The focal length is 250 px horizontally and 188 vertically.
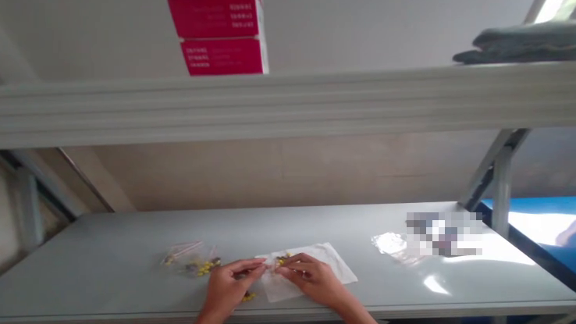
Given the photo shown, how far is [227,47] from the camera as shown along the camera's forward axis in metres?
0.40

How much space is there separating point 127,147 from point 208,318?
0.76m

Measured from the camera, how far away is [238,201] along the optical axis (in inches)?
39.70

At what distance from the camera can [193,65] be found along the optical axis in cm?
40.8

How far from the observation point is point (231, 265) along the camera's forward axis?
38.6cm

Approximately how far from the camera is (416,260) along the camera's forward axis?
1.459ft

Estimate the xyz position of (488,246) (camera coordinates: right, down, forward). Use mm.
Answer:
(451, 247, 509)

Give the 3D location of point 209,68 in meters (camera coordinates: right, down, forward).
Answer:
(-0.109, -0.166, 0.407)

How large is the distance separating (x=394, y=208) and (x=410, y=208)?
0.04 m

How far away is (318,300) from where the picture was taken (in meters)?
0.33

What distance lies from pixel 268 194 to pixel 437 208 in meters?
0.60

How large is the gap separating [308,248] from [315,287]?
171 millimetres

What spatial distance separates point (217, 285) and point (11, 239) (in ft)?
2.09

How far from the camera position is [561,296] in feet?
1.18

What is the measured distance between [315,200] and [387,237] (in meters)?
0.54

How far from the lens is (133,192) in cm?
90.4

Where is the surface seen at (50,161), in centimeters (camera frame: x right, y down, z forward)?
(-64.6, 0.6, 71.0)

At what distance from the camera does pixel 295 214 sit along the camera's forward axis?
65.3 cm
